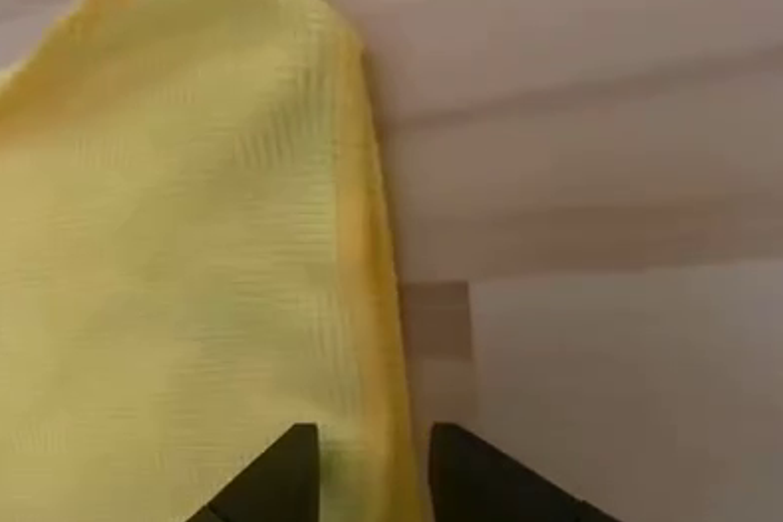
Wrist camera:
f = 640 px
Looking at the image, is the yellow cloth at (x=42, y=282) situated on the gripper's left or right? left
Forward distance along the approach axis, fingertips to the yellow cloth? around 38 mm
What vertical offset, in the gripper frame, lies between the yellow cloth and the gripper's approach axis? up by 18 mm
